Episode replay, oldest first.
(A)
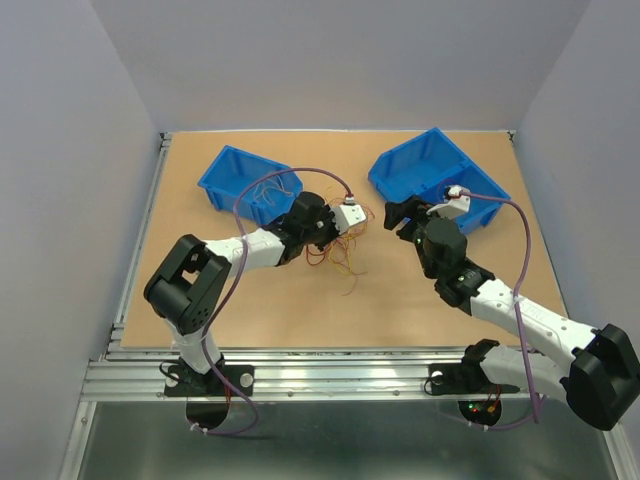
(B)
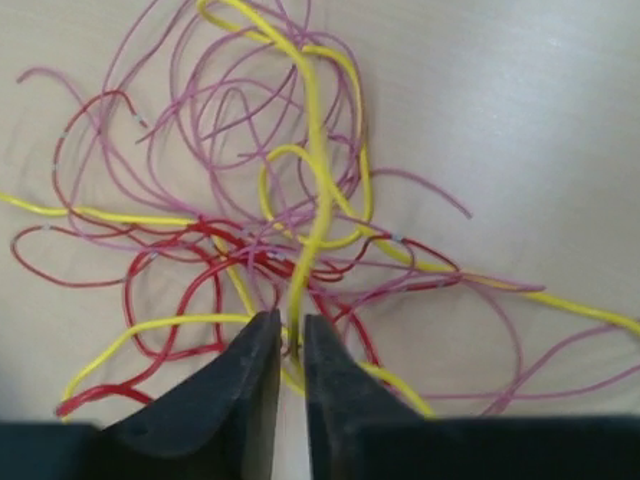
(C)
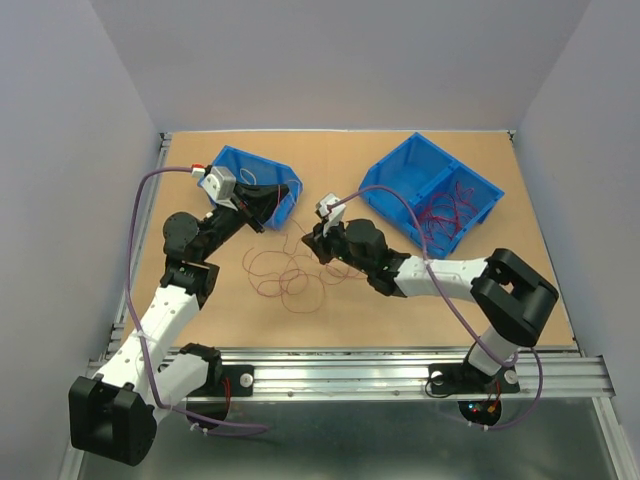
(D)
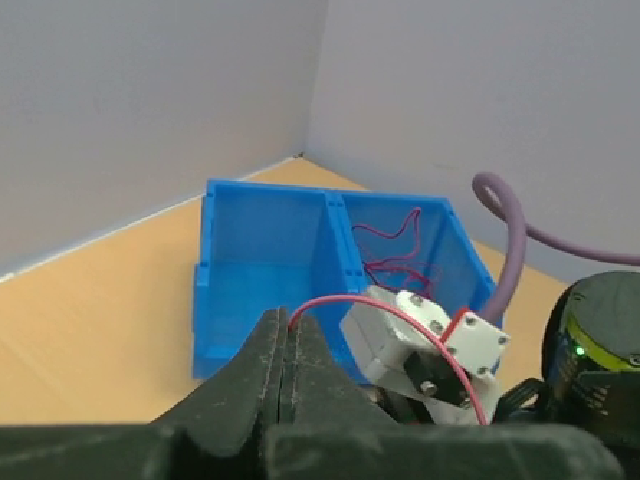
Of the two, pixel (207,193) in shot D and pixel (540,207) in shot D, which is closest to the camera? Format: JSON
{"estimate": "pixel (207,193) in shot D"}
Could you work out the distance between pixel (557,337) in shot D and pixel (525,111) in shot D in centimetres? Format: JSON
{"estimate_cm": 63}
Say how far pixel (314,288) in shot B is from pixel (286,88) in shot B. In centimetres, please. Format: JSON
{"estimate_cm": 8}
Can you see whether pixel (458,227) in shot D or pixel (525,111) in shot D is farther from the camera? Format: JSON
{"estimate": "pixel (525,111) in shot D"}
